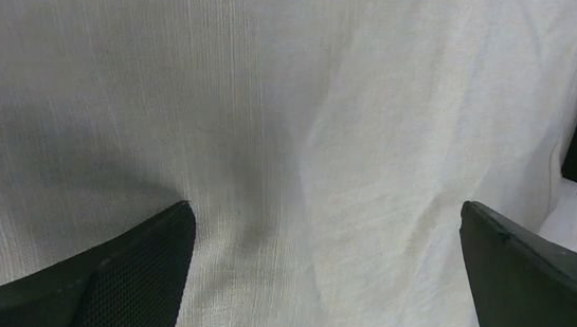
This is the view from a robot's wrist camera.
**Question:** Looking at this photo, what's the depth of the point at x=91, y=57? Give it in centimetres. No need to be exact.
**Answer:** 12

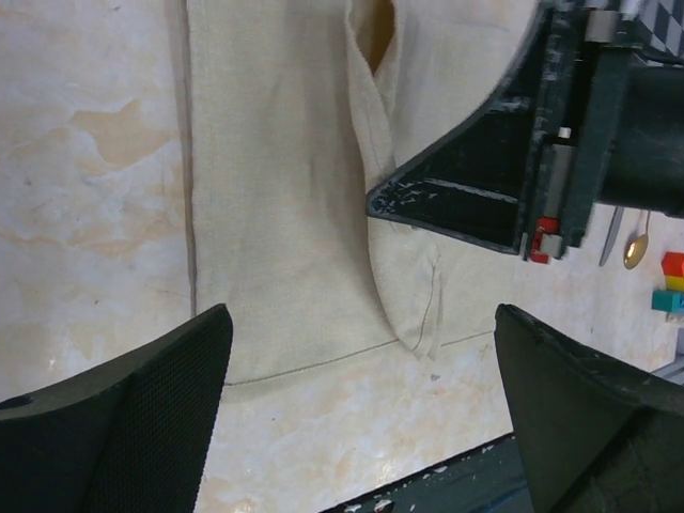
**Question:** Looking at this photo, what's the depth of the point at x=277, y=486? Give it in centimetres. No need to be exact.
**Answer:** 30

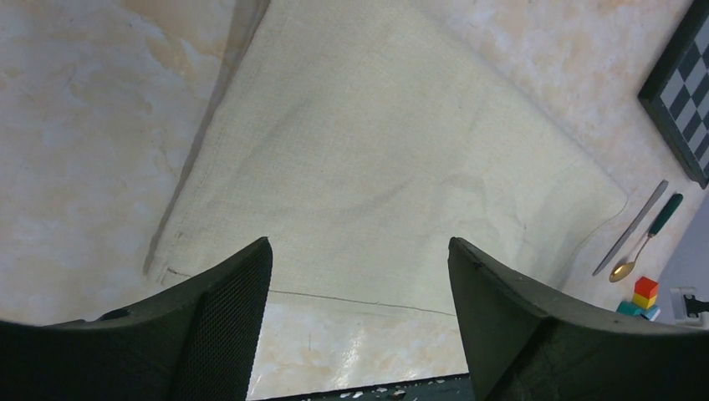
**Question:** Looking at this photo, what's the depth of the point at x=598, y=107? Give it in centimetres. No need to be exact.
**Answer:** 40

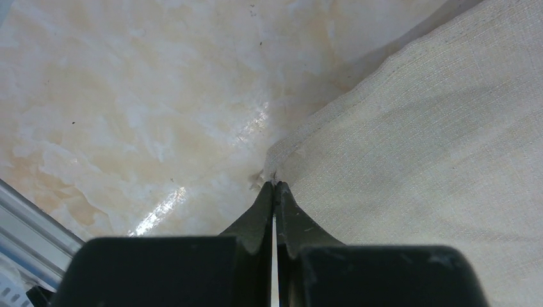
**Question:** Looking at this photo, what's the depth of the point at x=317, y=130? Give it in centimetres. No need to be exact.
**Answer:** 18

